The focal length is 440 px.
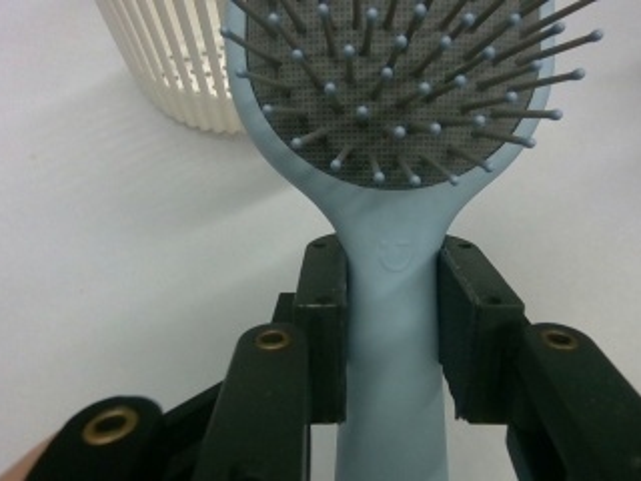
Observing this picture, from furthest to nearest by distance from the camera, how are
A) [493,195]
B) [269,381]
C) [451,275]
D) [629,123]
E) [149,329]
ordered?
1. [629,123]
2. [493,195]
3. [149,329]
4. [451,275]
5. [269,381]

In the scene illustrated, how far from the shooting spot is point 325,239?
0.106 m

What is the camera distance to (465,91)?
3.25 inches

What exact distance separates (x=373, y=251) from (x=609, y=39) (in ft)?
1.135

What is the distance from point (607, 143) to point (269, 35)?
268 millimetres

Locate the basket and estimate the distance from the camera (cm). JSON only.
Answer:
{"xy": [169, 69], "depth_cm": 20.4}

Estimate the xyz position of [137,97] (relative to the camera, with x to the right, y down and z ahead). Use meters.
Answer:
(-0.106, -0.084, 0.261)

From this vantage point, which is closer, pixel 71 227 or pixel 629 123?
pixel 71 227

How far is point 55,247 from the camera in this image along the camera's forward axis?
0.701 ft

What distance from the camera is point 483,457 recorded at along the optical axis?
0.174 m

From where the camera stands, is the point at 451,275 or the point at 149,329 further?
the point at 149,329

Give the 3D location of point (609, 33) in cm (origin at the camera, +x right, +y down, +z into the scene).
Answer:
(22.4, -16.1, 31.9)

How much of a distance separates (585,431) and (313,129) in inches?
2.64

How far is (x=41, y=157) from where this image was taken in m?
0.239

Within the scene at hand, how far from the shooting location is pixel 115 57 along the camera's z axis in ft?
0.903

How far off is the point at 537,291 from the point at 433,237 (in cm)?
15.3

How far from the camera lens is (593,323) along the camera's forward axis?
8.05 inches

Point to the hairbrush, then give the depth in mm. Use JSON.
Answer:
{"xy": [389, 91], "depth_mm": 83}

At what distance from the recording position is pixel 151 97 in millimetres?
241
